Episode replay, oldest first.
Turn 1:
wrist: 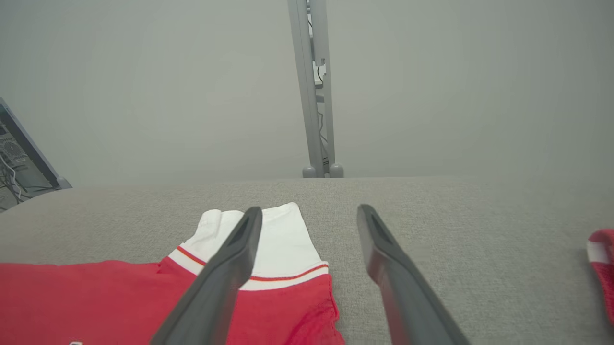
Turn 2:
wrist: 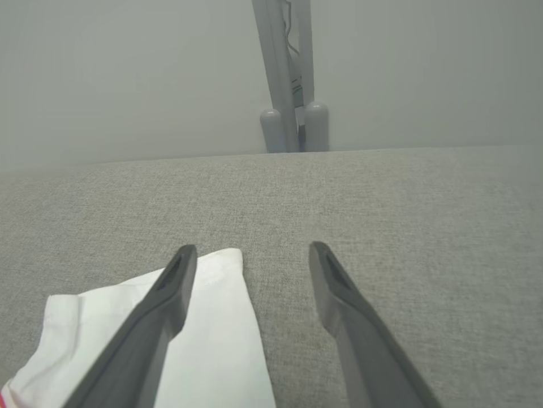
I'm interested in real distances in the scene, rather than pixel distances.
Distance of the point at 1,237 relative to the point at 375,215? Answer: 30.4 centimeters.
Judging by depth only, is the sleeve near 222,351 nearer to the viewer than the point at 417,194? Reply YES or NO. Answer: YES.
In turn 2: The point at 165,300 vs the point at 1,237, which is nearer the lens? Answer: The point at 165,300.
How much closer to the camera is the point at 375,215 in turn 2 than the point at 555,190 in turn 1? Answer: 9.7 centimeters.
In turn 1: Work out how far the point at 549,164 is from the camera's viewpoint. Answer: 54.5 centimeters.
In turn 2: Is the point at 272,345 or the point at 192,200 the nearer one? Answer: The point at 272,345.
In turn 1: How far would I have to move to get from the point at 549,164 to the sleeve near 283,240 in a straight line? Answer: 68.0 centimeters.
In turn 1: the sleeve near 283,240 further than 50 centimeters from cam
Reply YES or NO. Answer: NO.
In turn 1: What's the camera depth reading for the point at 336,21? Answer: 47.6 centimeters.
